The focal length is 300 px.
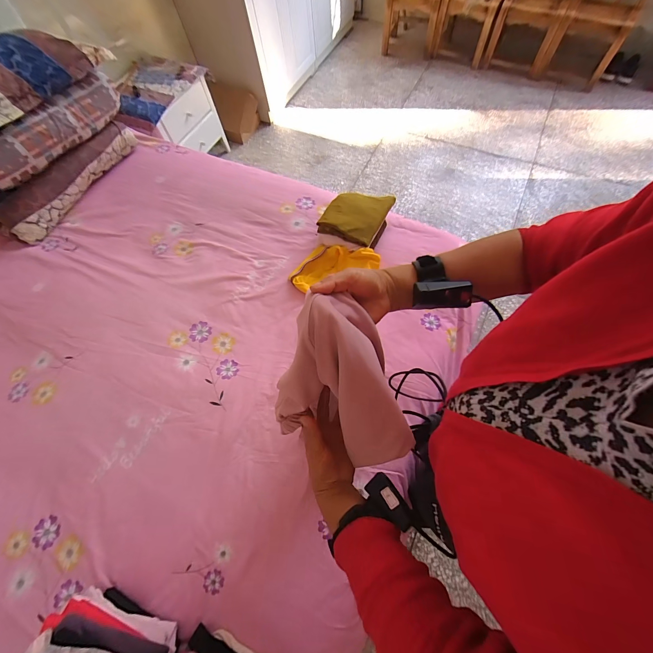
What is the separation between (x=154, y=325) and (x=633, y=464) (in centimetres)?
103.3

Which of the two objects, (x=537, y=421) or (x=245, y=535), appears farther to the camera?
(x=245, y=535)

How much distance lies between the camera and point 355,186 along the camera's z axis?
5.997 ft

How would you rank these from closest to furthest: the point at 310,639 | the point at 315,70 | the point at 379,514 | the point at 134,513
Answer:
the point at 379,514 < the point at 310,639 < the point at 134,513 < the point at 315,70

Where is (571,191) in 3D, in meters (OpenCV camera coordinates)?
(1.326, -0.730, 1.610)

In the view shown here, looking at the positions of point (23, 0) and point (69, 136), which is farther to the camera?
point (23, 0)

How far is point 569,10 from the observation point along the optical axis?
158.0cm

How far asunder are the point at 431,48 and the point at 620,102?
47.82 inches

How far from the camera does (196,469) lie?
2.477 ft

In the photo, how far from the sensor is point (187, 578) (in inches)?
26.45

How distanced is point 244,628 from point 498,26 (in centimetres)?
291.4

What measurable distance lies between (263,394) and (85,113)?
117.3 cm

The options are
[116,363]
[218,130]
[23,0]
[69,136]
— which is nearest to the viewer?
[116,363]

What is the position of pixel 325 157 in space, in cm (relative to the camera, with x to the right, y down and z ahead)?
(-0.4, -108.3, 190.2)

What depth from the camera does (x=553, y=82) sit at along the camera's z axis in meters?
1.782

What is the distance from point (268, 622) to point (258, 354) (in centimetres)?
60.0

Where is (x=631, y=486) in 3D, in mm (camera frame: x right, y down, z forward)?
(170, 89, 165)

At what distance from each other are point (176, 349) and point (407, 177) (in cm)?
162.9

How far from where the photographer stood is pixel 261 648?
1.967ft

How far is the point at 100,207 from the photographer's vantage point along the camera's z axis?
1.147 metres

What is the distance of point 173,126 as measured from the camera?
1.510 m

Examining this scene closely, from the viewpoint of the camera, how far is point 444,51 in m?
2.060
